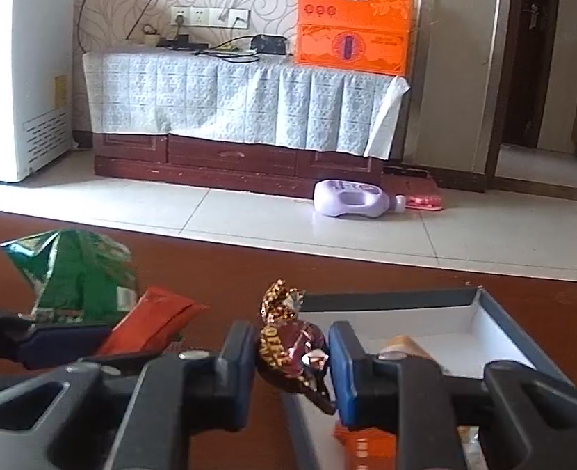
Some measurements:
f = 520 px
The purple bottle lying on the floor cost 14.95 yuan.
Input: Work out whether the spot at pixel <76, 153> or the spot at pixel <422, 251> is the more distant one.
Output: spot at pixel <76, 153>
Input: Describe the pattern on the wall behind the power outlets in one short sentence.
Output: The wall has a swirling, curly line pattern on a pale background.
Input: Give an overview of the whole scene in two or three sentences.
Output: A gripper holds a small, shiny wrapped item above a brown table, beside an open box with a pale interior and dark rim. Green and red packages are on the left. In the background, a low cabinet draped with a pale cloth stands on a tiled floor, with an orange box on top and a purple bottle lying in front.
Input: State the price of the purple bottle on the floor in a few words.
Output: 14.95 yuan
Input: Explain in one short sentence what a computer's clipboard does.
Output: It temporarily stores copied or cut data so it can be pasted elsewhere.
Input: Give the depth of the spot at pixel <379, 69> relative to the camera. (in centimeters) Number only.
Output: 183
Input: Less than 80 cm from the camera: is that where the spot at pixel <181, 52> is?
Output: No.
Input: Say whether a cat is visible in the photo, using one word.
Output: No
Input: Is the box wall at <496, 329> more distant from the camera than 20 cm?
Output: Yes.
